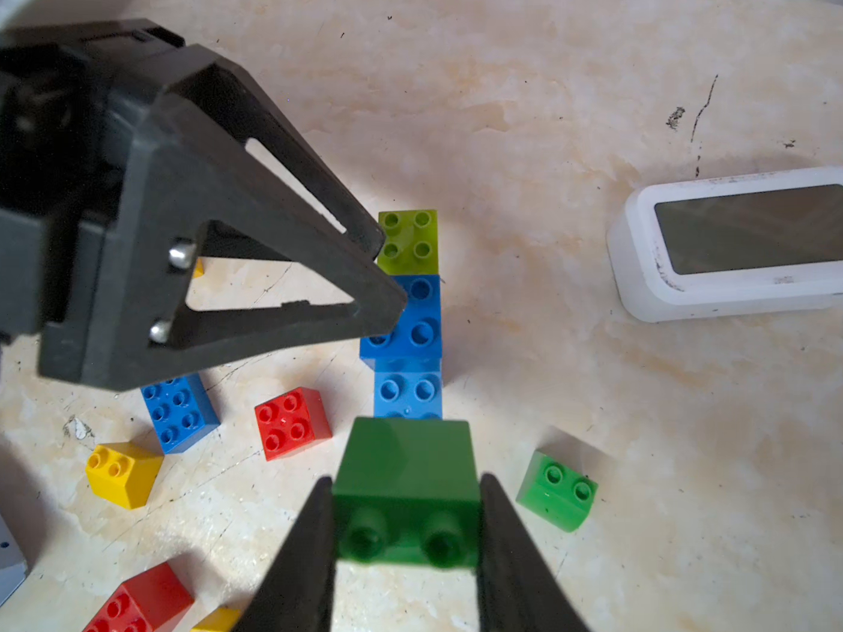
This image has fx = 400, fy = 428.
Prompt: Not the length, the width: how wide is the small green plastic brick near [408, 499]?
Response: 3.1 centimetres

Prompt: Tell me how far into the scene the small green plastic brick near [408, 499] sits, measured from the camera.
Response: 8.4 centimetres

